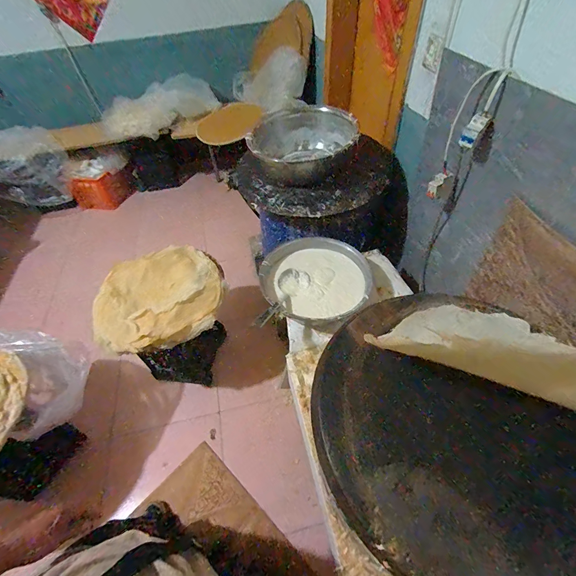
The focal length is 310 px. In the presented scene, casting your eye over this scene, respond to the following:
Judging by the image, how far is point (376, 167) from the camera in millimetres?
1112

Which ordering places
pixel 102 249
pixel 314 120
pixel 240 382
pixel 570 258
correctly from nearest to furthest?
pixel 570 258 → pixel 314 120 → pixel 240 382 → pixel 102 249

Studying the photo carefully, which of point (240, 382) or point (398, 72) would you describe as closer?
point (398, 72)

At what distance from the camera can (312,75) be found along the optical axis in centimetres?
110.3

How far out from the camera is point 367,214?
1.22 metres

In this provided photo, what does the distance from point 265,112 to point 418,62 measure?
551 millimetres

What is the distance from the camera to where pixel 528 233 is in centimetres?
78.1

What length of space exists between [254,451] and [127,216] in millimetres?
1377

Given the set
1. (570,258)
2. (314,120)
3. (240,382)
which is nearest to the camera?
(570,258)

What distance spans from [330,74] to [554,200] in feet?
2.89

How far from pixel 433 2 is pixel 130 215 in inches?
61.49

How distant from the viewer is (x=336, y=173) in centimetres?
110.8

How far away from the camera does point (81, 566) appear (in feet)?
1.33

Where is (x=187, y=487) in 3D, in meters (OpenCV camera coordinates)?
(-0.414, 0.818, 1.267)

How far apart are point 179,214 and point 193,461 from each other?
1.22 metres

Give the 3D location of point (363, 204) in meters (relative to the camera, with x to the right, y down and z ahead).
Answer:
(0.285, -0.319, 1.186)

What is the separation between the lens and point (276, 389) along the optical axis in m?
1.51

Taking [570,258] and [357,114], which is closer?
[570,258]

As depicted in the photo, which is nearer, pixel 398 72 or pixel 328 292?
pixel 328 292

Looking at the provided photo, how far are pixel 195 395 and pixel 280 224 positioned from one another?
93.7 centimetres

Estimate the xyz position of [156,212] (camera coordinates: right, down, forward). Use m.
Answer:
(-0.715, -0.410, 1.667)

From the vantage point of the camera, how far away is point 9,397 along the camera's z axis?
98.9 cm

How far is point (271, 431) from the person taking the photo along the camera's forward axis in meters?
1.40
